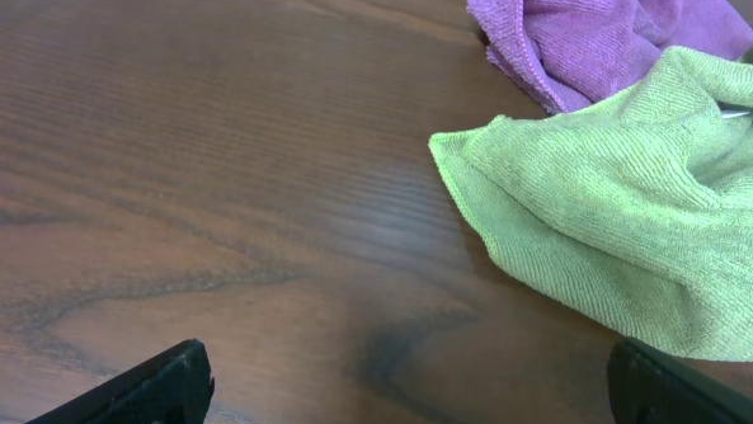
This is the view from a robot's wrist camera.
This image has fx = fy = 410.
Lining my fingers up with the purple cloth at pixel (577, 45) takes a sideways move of 0.100 meters right.
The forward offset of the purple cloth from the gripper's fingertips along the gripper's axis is 0.188 meters.
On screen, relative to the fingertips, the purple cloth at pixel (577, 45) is higher.
